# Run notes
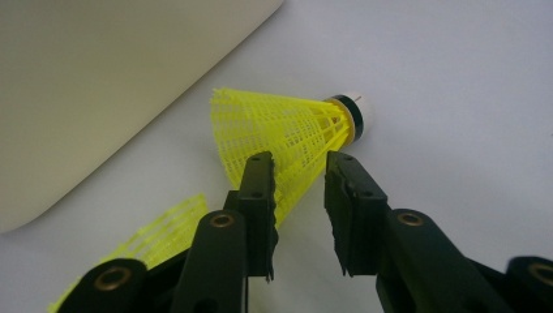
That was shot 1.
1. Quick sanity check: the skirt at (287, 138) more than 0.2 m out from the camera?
No.
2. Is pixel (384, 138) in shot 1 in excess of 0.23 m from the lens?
No.
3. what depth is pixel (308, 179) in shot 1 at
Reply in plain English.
Depth: 0.114 m.
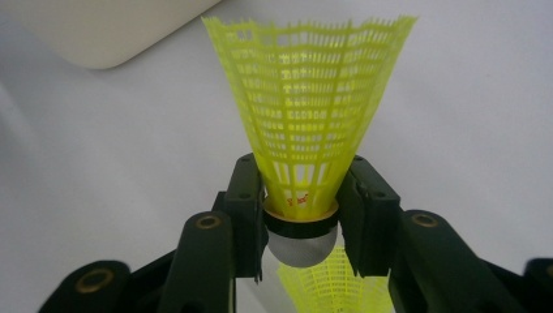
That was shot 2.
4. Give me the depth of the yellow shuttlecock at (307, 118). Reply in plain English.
Looks like 0.071 m.
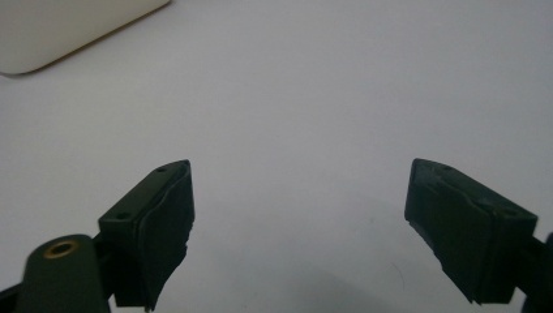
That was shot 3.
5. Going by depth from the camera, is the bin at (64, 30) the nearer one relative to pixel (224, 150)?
No.
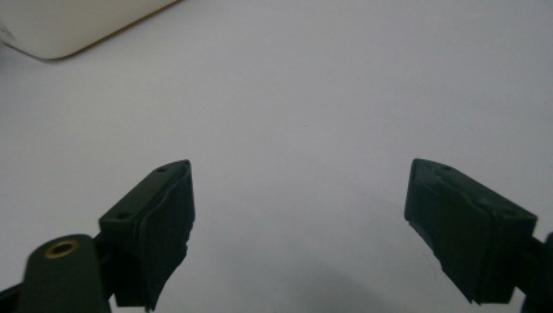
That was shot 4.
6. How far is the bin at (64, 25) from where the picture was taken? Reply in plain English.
Somewhere near 0.288 m.
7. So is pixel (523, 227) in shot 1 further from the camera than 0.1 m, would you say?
Yes.
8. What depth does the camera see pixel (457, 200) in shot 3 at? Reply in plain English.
Depth: 0.074 m.
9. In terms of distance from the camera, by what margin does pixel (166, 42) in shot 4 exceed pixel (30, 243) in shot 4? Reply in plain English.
Pixel (166, 42) in shot 4 is 0.153 m farther back.
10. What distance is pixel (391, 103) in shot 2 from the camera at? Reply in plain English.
Estimated at 0.211 m.
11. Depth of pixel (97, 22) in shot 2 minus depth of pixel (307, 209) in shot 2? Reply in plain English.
That's about 0.076 m.
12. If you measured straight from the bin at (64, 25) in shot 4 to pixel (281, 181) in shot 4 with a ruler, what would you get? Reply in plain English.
It comes to 0.292 m.
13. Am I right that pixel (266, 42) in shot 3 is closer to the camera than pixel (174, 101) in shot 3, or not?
No.
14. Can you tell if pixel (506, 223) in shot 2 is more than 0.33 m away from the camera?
No.
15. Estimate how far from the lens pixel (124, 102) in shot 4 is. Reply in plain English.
About 0.238 m from the camera.
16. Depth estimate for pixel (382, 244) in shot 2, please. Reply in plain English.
Around 0.076 m.
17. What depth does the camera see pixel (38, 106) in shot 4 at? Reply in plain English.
That's 0.248 m.
